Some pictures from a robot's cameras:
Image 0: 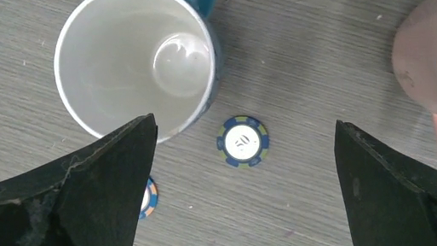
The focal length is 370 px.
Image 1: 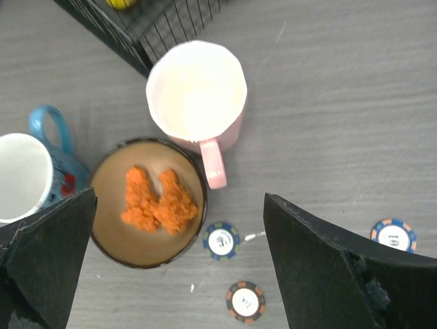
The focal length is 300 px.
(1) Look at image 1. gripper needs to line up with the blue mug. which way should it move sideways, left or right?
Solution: Left
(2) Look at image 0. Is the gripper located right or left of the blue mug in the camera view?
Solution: Right
